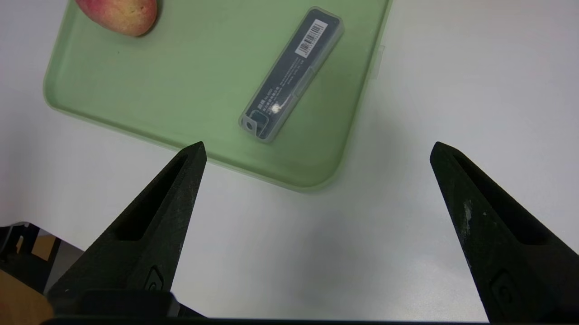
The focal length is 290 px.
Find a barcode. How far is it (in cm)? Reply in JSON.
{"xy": [316, 30], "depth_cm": 25.2}
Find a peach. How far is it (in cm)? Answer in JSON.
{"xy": [125, 16], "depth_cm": 29.0}
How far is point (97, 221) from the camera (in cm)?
32.5
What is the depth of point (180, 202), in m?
0.092
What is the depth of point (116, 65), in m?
0.338
